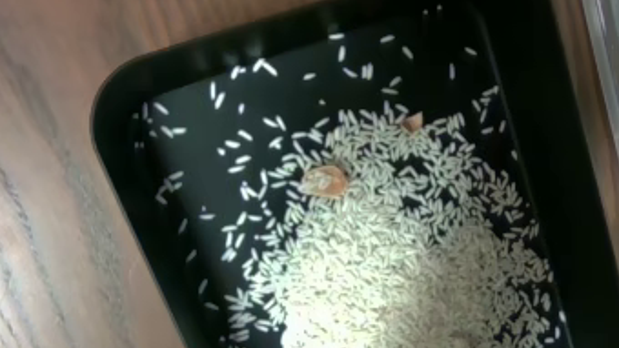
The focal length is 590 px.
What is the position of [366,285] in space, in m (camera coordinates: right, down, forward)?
(0.027, 0.052, 0.272)

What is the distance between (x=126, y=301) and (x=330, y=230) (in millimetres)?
92

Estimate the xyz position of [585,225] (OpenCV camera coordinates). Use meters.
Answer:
(0.133, 0.024, 0.270)

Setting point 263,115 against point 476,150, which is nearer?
point 263,115

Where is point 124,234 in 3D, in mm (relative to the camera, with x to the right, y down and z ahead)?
(-75, 25, 253)

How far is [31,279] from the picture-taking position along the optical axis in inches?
9.69

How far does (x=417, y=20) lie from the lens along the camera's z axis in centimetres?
27.5

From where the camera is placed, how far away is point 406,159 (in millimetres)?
274

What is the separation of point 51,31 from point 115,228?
0.260ft

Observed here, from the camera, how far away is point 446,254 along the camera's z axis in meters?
0.280

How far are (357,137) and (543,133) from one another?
3.51 inches

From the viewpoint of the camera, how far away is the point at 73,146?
24.8cm

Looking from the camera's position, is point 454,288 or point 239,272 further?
point 454,288

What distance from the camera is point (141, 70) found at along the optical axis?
0.219m

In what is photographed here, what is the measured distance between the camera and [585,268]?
0.915ft

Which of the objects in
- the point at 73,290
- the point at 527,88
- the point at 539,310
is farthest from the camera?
the point at 539,310

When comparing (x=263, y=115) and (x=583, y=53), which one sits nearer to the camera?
(x=263, y=115)

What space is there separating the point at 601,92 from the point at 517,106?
0.180 ft

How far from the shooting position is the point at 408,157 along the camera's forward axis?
0.275 meters

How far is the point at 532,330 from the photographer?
29.4 centimetres

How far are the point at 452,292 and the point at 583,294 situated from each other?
0.232 ft

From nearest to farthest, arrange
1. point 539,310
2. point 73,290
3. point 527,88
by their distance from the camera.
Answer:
1. point 73,290
2. point 527,88
3. point 539,310
